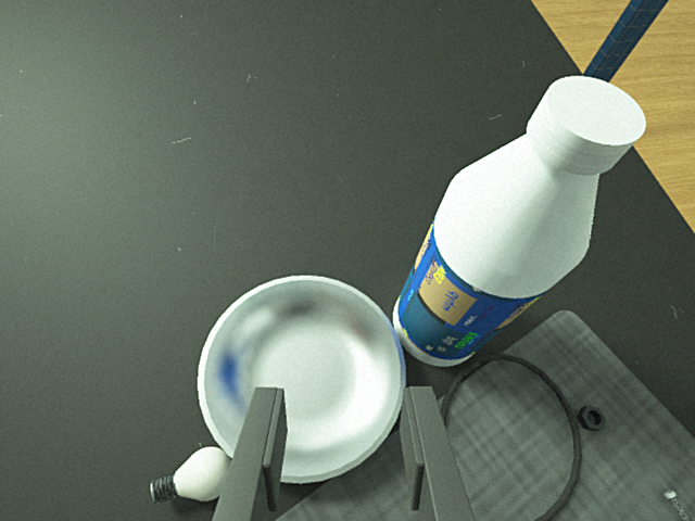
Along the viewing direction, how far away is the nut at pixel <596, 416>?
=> About 25.3 centimetres
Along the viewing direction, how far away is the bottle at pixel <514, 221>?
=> About 14.7 centimetres
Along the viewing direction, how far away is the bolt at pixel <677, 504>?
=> About 23.2 centimetres
